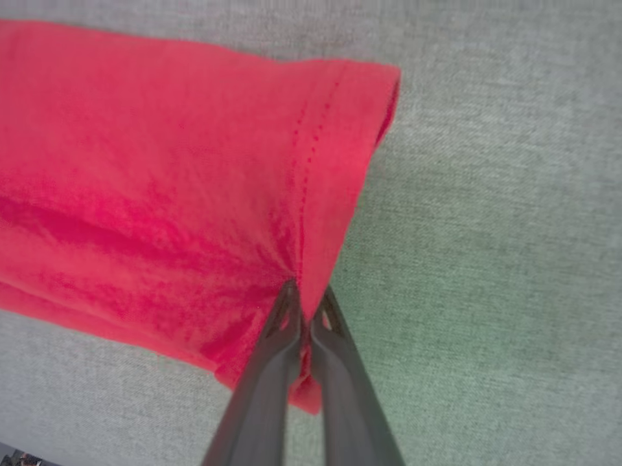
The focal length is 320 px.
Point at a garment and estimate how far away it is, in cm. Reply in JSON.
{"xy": [128, 170], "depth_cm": 10.8}
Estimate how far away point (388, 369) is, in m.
0.116
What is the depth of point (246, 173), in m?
0.094
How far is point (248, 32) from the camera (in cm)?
10.1
